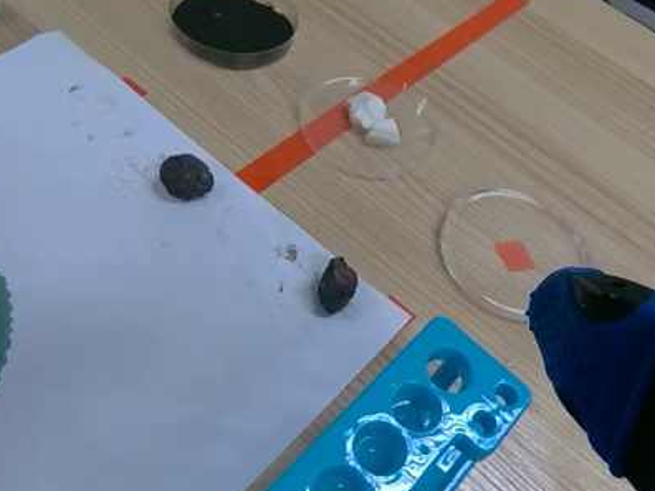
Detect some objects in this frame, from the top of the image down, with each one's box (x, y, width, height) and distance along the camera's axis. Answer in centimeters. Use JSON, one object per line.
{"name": "clear petri dish", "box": [299, 76, 136, 104], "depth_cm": 42.2}
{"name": "white chunk", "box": [346, 93, 41, 39], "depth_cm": 41.5}
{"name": "white chunk", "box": [366, 117, 34, 32], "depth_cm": 41.1}
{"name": "dark rock", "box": [159, 154, 56, 46], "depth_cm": 35.5}
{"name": "clear petri dish", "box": [440, 188, 150, 133], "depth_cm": 39.1}
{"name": "dark rock", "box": [318, 258, 39, 56], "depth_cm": 33.3}

